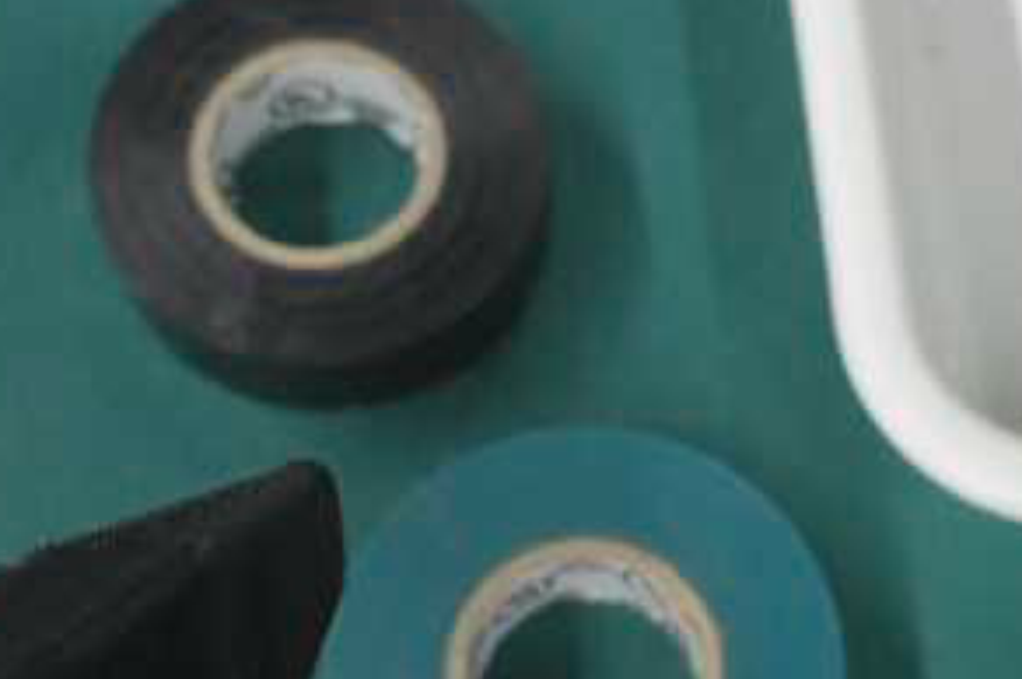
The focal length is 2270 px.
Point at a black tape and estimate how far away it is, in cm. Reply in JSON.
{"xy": [383, 323], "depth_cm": 31.9}
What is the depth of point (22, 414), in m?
0.328
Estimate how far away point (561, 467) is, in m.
0.315
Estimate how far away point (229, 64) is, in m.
0.333
